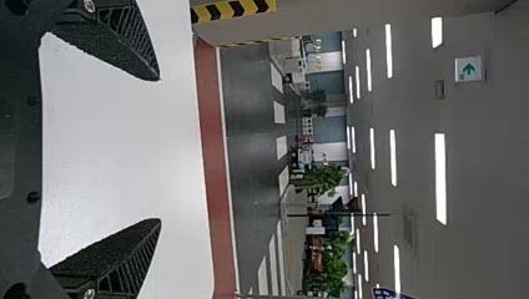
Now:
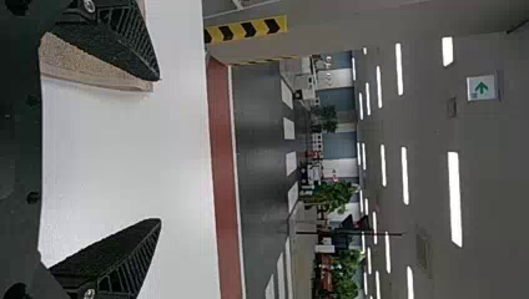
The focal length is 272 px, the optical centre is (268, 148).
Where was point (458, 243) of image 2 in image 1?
[443, 221]
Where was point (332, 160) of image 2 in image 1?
[322, 143]
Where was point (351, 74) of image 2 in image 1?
[341, 57]
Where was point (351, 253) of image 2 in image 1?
[340, 234]
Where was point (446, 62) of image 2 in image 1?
[435, 44]
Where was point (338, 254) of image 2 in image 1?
[328, 236]
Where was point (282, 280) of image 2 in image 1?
[274, 262]
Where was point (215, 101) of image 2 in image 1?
[203, 84]
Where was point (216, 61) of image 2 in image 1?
[204, 42]
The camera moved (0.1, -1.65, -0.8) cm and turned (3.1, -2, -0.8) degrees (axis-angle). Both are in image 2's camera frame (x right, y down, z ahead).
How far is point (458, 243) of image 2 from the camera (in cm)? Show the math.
Match in image 1: (443, 221)
Lens distortion: small
Corrected for the turn = (443, 221) rotated by (-3.1, 2, 0.8) degrees = (459, 242)
Parallax in x = 459 - 458 = 1 px, too small to triangulate
Estimated depth: about 356.8 cm
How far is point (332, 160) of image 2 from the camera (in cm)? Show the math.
Match in image 1: (322, 143)
Lens distortion: small
Corrected for the turn = (322, 143) rotated by (-3.1, 2, 0.8) degrees = (332, 159)
Parallax in y = 159 - 160 = -1 px, too small to triangulate
Estimated depth: about 906.1 cm
